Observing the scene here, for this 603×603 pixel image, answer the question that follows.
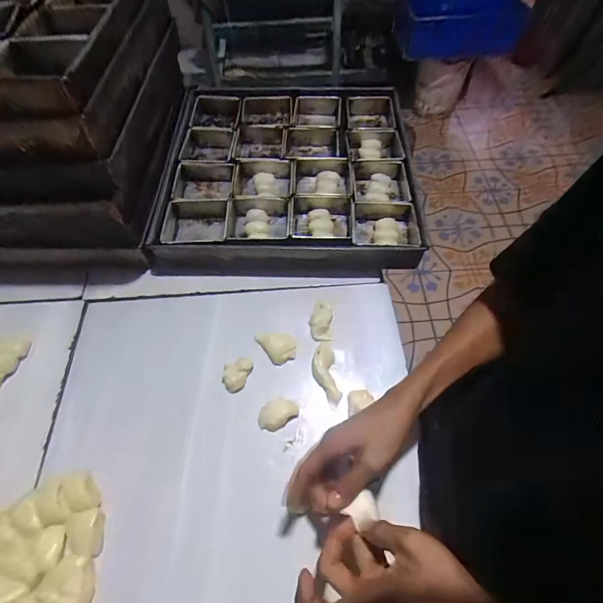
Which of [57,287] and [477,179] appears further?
[477,179]

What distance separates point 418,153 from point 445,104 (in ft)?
1.795

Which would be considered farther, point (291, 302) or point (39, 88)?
point (291, 302)

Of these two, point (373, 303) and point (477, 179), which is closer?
point (373, 303)

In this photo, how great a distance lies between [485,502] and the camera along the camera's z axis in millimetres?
390

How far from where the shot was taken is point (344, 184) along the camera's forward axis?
2.365 ft

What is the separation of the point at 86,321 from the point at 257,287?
10.70 inches

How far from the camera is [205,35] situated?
2.317 metres

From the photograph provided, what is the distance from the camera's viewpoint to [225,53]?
7.909 feet

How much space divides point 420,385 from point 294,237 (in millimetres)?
330

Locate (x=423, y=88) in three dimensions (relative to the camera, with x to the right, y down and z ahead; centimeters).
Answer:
(75.3, -131.8, 222.5)

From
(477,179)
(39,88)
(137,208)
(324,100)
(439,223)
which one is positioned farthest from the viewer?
(477,179)

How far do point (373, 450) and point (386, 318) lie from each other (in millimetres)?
315

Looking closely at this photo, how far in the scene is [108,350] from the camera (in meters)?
0.580

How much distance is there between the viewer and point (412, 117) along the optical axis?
7.653 ft

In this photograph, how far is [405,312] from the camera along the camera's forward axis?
1631mm

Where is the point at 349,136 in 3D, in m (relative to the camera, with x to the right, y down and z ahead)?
(0.100, -0.345, 0.751)

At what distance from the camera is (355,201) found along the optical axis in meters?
0.640

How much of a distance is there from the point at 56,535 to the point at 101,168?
442 millimetres

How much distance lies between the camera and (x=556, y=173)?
2209mm

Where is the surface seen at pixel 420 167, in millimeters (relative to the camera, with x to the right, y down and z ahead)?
(670, -754, 2024)

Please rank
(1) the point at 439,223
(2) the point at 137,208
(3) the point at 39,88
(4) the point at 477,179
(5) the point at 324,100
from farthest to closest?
(4) the point at 477,179 > (1) the point at 439,223 > (5) the point at 324,100 > (2) the point at 137,208 > (3) the point at 39,88

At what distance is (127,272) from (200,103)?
45.2 cm
